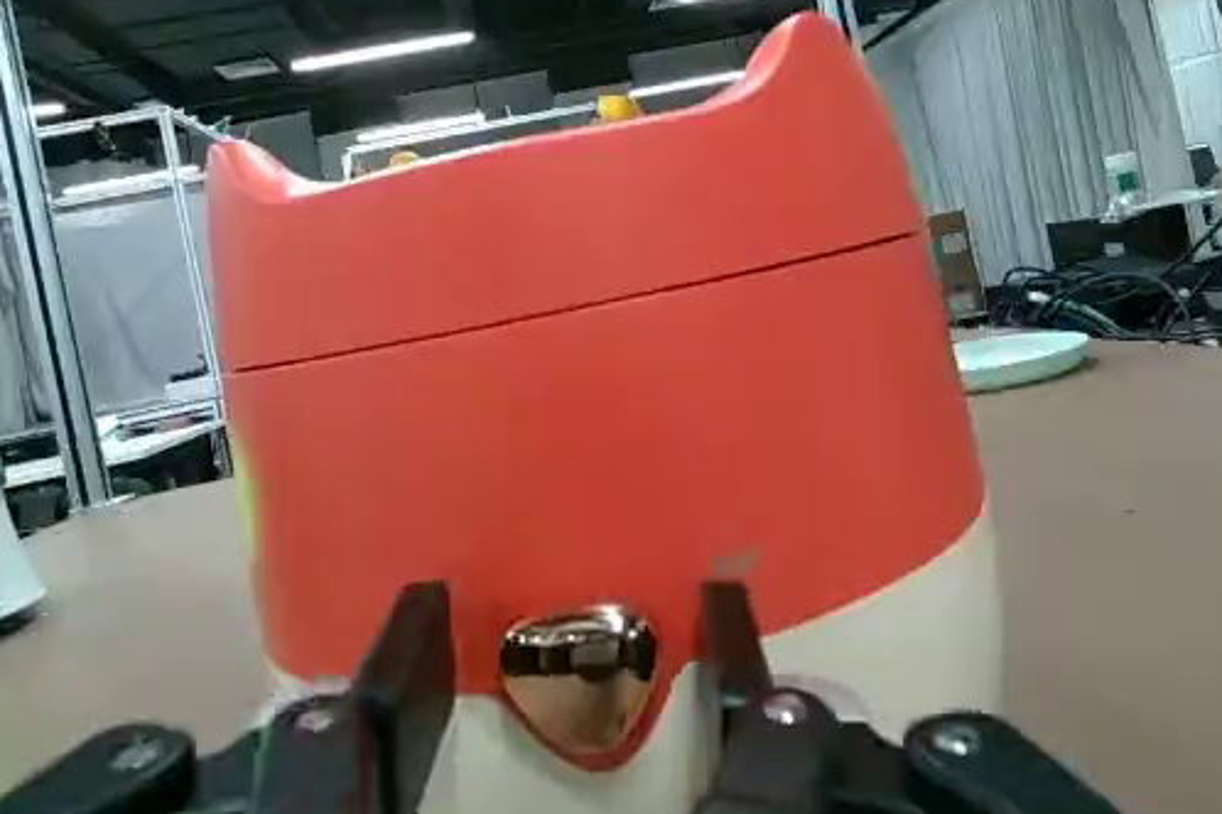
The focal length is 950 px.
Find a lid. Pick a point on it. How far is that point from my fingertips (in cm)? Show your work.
Where the fingertips would meet: at (579, 618), depth ≈ 15.6 cm
Lid: at (779, 172), depth ≈ 16.8 cm
Ahead = object depth - fingertip depth = 16.8 - 15.6 = 1.2 cm
Right of the fingertips ≈ 3.5 cm
Down from the fingertips ≈ -7.5 cm
Distance = √(ahead² + right² + down²) = √(1.2² + 3.5² + (-7.5)²) = 8.4 cm
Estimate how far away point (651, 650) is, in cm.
15.4
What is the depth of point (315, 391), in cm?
17.0
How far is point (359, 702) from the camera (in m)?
0.113
